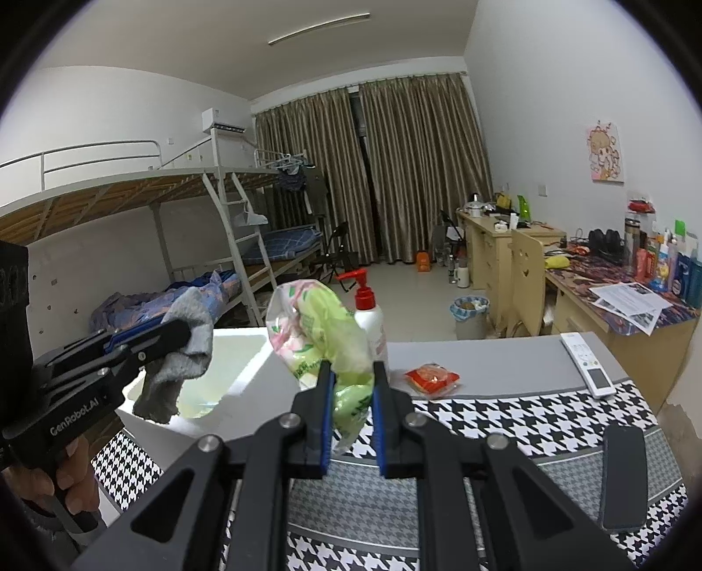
Operator: what depth is the surface at (320, 489) at
Robot: 10.3 in
Operator: Estimate the camera's range to the surface at (338, 198).
Robot: 146.7 in
Operator: Can you tell if the surface at (431, 383) is closer to the camera than the surface at (418, 223)? (yes/no)
Robot: yes
Operator: the depth at the surface at (294, 466)?
Robot: 2.6 in
Operator: Estimate, in the real 3D scene, the distance from the surface at (488, 335) to the surface at (338, 198).
Robot: 112.7 in
Operator: Where along the depth axis is the surface at (364, 307), counting from the camera?
Robot: 14.2 in
